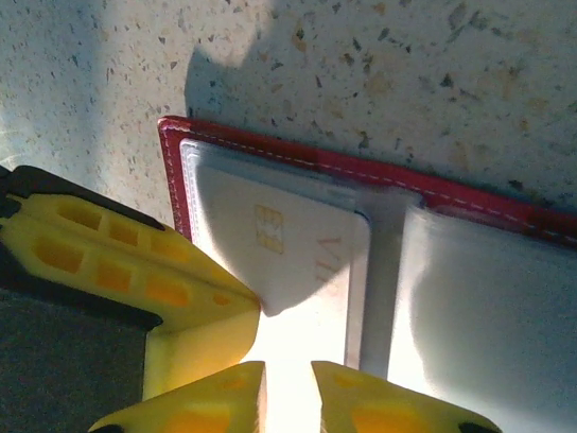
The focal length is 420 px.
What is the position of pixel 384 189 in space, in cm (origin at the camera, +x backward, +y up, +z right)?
(-8.1, 0.5, 1.9)

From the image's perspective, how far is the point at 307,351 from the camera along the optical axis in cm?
11.0

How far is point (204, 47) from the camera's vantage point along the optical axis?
0.11 meters

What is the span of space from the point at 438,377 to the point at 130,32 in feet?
0.42

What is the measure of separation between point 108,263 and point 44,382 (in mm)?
26

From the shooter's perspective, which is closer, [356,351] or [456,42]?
[456,42]

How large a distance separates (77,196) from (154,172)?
46 mm

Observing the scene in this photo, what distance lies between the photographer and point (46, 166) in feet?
0.76

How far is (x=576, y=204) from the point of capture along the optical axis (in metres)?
0.06

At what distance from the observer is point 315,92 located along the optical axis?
0.09 m

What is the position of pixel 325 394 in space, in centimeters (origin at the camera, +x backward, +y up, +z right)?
(-7.2, -3.1, 0.6)

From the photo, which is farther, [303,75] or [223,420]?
[303,75]

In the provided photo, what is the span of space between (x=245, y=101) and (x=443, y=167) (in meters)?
0.05

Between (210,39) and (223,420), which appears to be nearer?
(223,420)

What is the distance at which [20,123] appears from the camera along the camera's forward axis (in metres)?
0.24

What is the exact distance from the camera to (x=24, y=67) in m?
0.20

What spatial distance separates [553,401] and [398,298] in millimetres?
31

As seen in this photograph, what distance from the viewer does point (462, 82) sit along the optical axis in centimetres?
6.9

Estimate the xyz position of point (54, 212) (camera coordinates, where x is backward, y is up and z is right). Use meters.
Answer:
(-0.094, 0.001, -0.054)

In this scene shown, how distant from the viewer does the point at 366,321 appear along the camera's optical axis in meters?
0.09

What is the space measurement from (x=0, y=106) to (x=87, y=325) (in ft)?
0.80
